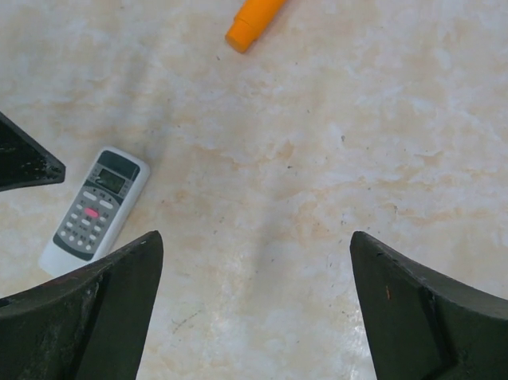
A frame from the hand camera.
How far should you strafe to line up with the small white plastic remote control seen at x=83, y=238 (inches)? 6.6 in to the left
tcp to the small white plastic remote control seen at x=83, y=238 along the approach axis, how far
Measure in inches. 3.7 in
